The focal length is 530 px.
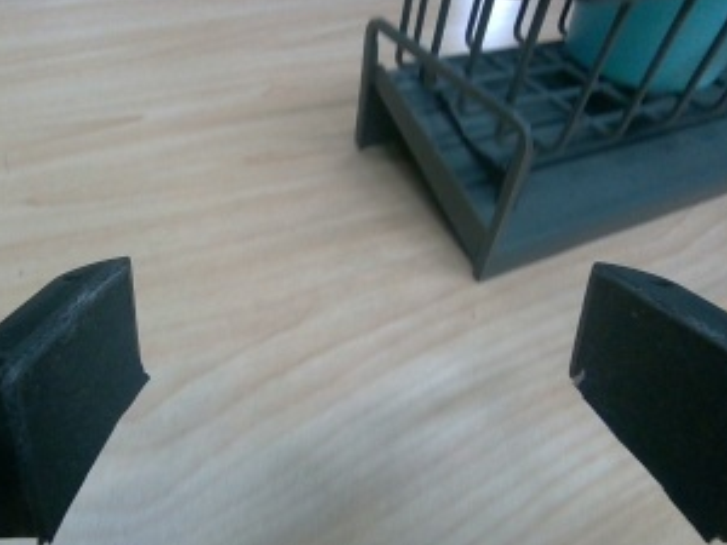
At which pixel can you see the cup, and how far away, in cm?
[645,44], 20.1 cm

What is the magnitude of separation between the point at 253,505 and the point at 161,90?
21.9cm

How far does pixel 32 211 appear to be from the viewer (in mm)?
192

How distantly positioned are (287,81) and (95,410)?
0.244 m

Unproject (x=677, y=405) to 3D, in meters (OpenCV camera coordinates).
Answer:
(0.044, 0.019, 0.079)

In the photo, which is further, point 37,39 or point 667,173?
point 37,39

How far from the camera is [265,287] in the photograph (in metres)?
0.181

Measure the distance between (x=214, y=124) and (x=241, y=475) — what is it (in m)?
0.173

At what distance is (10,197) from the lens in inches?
7.71

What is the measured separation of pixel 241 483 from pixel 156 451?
0.081ft

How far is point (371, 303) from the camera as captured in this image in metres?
0.182

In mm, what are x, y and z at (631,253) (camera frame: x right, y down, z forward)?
(104, -8, 218)

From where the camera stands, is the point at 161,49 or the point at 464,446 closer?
the point at 464,446

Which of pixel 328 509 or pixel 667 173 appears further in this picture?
pixel 667 173

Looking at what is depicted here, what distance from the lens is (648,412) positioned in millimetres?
85

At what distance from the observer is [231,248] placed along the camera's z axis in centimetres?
19.2

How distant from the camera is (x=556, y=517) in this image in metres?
0.140

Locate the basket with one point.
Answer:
(471, 209)

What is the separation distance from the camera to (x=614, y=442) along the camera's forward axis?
0.158 metres
